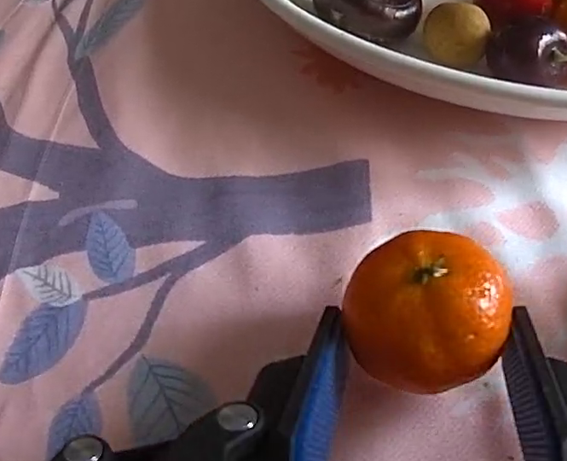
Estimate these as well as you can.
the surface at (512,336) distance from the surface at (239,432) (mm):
61
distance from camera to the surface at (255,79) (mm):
192
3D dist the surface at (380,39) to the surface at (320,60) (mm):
27
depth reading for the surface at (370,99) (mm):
181
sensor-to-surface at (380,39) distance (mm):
175
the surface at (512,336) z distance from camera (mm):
103
